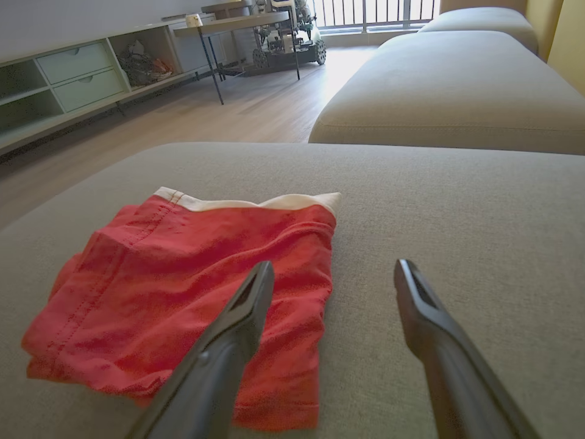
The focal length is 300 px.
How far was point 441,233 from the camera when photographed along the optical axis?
0.743 ft

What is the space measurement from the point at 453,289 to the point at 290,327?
0.364 ft

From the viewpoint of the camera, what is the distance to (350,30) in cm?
367.2

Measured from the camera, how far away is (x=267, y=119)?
1847 millimetres

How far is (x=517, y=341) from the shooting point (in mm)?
148

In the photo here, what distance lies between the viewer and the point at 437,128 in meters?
0.553

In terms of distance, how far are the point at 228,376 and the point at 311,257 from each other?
12.2 centimetres

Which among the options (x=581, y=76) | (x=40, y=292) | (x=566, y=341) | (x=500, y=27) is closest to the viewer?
(x=566, y=341)

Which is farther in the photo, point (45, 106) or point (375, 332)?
point (45, 106)

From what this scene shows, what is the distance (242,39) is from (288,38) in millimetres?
591

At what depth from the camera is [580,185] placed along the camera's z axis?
0.249 metres

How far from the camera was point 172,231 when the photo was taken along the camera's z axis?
22.6 centimetres

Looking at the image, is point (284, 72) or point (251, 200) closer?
point (251, 200)

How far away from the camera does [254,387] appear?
0.467 feet

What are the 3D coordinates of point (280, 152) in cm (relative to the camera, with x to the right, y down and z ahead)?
(-1.6, -9.3, 43.4)

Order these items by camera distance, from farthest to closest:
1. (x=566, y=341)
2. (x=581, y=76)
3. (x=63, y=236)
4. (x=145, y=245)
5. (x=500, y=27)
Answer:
(x=500, y=27) > (x=581, y=76) > (x=63, y=236) > (x=145, y=245) > (x=566, y=341)

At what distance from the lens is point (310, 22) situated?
2852 millimetres

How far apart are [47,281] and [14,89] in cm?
203.8

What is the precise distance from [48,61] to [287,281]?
7.366ft

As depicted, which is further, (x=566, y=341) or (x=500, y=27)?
(x=500, y=27)

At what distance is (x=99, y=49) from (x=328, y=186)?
229.2cm

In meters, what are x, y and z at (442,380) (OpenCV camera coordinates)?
(0.034, 0.037, 0.062)

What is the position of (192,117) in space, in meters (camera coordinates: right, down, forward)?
(-0.637, -0.649, 2.072)
